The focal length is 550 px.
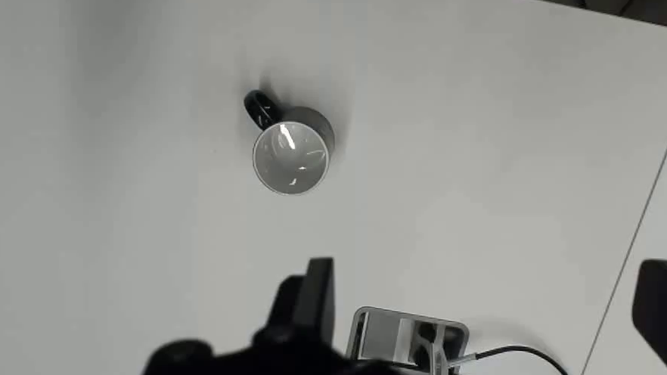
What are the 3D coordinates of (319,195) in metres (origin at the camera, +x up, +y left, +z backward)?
(-0.011, 0.017, -0.710)

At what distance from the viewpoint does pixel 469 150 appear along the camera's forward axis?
67.7 cm

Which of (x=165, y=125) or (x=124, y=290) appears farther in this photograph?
(x=124, y=290)

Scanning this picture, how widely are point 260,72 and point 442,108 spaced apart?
0.220 meters

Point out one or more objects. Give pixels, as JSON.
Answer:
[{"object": "recessed cable box", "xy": [382, 333]}]

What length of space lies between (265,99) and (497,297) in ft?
1.312

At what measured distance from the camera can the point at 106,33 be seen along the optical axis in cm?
67.6

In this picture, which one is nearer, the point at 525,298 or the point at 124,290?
the point at 525,298

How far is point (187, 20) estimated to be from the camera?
0.663 meters

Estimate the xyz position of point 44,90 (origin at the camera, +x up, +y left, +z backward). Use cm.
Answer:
(11.5, 34.2, -70.2)

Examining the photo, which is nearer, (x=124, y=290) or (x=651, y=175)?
(x=651, y=175)

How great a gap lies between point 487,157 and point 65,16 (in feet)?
1.705

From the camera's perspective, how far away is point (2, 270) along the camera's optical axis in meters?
0.780

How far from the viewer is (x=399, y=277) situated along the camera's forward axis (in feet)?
2.405

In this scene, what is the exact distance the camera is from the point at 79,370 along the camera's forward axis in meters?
0.819

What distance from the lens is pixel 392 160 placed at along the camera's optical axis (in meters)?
0.689

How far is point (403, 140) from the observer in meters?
0.680

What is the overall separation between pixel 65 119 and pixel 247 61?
0.237 metres
